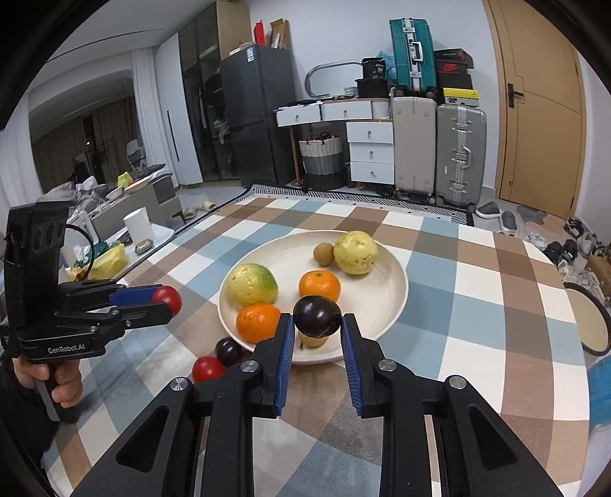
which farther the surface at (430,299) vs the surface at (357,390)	the surface at (430,299)
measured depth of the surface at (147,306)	14.6 centimetres
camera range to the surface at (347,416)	13.7 centimetres
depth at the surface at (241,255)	32.1 centimetres
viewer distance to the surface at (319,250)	26.4 centimetres
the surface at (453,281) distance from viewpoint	23.2 centimetres
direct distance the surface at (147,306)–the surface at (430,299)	25.7 centimetres
